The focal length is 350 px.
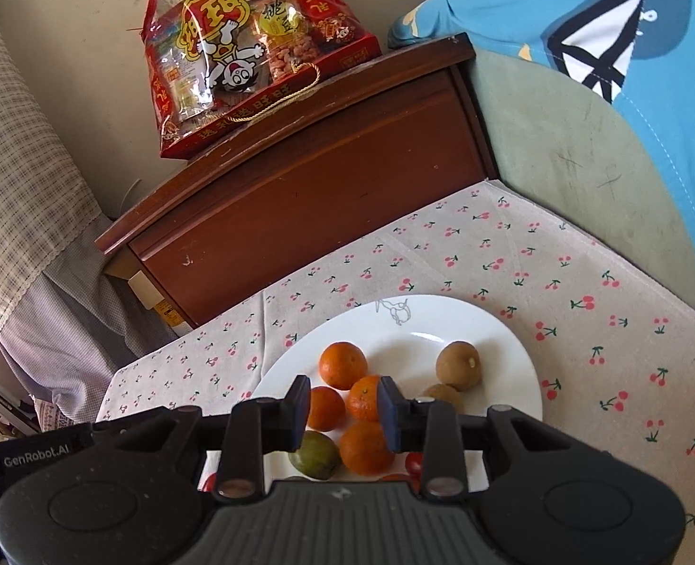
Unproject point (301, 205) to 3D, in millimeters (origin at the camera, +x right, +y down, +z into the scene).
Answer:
(-50, -85, 381)

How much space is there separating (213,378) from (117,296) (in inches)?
15.13

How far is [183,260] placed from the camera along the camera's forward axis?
0.405 metres

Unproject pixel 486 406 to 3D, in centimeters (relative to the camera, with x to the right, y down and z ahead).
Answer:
(7.7, 6.7, 17.6)

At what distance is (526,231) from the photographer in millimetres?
279

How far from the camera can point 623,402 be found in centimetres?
13.8

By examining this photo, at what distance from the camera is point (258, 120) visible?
0.319 metres

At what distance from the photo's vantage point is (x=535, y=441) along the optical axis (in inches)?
2.78

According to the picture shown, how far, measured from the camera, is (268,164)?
13.81 inches

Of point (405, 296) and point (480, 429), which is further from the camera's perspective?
point (405, 296)

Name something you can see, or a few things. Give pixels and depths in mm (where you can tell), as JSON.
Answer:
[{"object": "green fruit", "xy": [314, 454], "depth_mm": 180}, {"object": "white plate", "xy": [501, 353], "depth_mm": 191}, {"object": "cherry tomato", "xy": [414, 462]}]

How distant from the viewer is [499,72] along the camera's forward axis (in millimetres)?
258

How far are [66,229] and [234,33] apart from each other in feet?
1.486

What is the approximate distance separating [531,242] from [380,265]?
0.142 metres

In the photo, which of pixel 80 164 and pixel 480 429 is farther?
pixel 80 164

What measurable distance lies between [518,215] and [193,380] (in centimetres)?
36.4

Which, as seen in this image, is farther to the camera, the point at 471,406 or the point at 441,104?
the point at 441,104

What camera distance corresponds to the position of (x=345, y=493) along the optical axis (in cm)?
5.4
